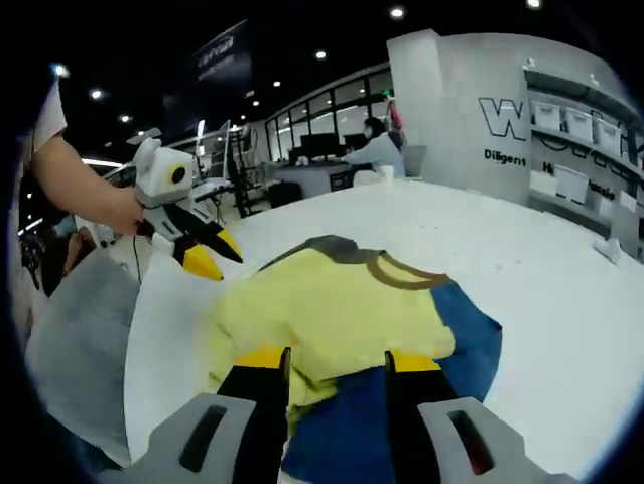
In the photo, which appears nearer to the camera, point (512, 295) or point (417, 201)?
point (512, 295)

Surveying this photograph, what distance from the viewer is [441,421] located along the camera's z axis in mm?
40

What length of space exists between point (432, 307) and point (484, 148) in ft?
8.179

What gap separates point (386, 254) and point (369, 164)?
1.982 m

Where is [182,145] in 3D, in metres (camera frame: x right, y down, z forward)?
(-4.220, -2.944, 4.973)

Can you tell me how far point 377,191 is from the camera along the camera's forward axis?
840 mm

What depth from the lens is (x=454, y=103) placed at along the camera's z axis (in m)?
1.750

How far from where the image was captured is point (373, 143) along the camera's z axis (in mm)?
1942

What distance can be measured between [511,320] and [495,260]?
157 millimetres

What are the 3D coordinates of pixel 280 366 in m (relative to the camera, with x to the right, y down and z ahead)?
(-0.019, 0.055, 0.083)

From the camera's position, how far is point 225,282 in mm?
351

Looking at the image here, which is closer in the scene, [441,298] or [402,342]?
[402,342]

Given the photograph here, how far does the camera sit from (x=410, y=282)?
281 mm

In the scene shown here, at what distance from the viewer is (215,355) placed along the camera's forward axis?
20.3 cm

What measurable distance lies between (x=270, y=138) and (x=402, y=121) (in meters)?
5.115

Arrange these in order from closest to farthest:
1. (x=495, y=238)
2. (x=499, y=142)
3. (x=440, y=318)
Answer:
(x=440, y=318) → (x=495, y=238) → (x=499, y=142)

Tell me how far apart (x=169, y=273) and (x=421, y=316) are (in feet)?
1.696

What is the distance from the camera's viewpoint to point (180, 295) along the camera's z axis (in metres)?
0.324

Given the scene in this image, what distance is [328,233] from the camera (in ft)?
1.617

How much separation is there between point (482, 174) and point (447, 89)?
1.080 meters

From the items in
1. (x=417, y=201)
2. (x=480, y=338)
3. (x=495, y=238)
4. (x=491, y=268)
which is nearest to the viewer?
(x=480, y=338)

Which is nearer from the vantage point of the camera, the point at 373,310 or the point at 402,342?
the point at 402,342

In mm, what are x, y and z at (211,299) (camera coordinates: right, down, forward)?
(-183, 92, 308)
